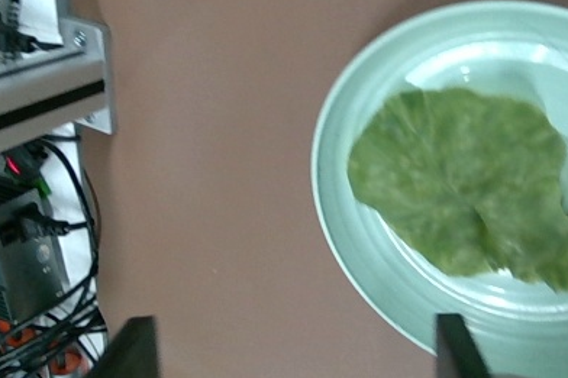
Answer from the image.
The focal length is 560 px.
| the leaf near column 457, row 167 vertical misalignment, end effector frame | Up: 2.7 centimeters. |
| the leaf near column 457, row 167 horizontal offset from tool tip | Right: 7.2 centimeters. |
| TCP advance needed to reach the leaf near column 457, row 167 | 11.2 centimeters. |
